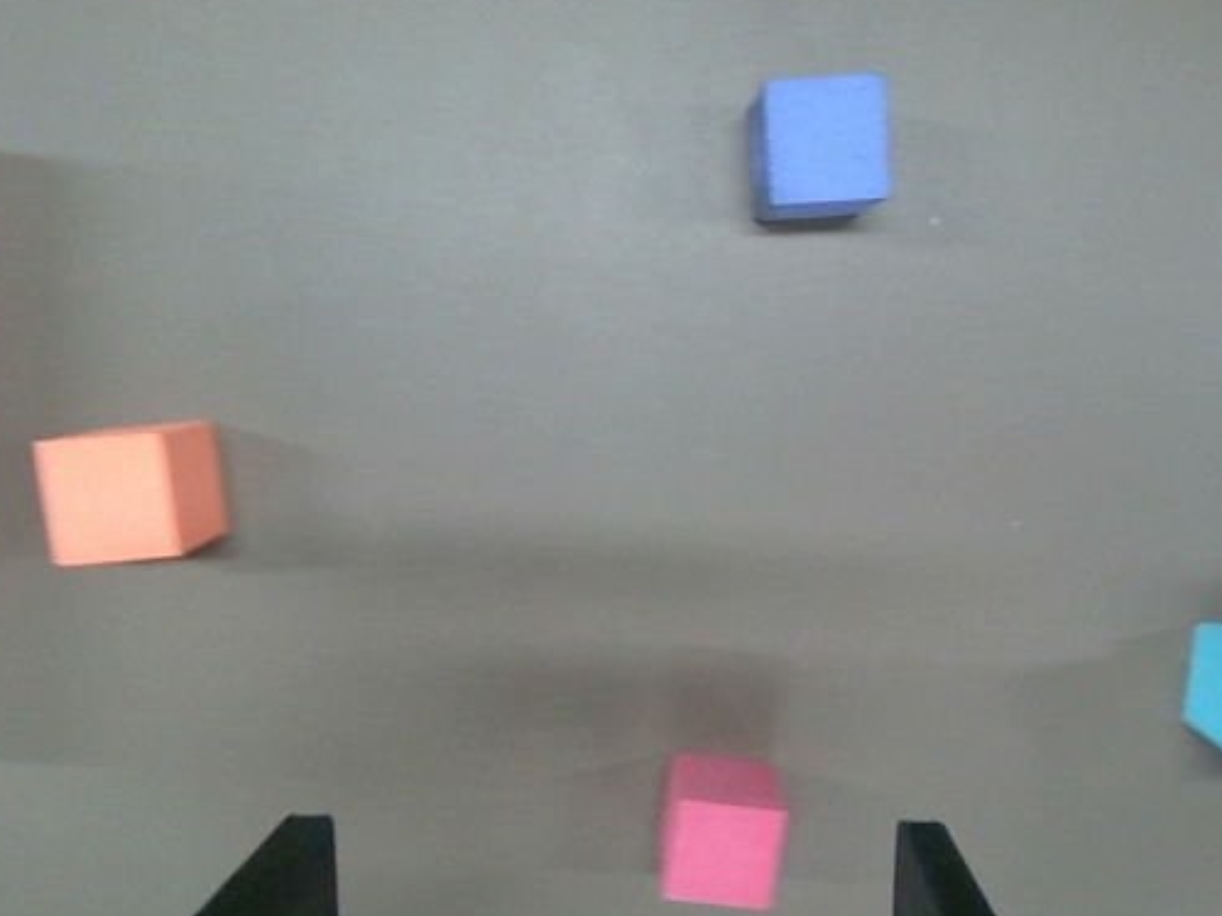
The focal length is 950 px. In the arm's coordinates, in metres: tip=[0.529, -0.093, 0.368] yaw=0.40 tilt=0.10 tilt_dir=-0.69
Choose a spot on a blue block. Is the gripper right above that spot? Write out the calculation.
Blue block: pixel (814, 128)
Going straight down, the gripper lands at: (628, 474)
Gap right in the image ≈ 0.094 m
Gap up in the image ≈ 0.176 m
Image right, in the arm's axes = (cos(yaw), sin(yaw)) = (cos(0.40), sin(0.40)) = (0.921, 0.389)
Image up, in the arm's axes = (-sin(yaw), cos(yaw)) = (-0.389, 0.921)
Move = gap right × image right + gap up × image up = 0.094 × (0.921, 0.389) + 0.176 × (-0.389, 0.921) = (0.018, 0.199) m
Target = tip + move = (0.529, -0.093) + (0.018, 0.199) = (0.547, 0.106) m
Length of the move = √(0.018² + 0.199²) = 0.200 m
Lined up (within 0.02 m)? 0.200 ≥ 0.02, so no
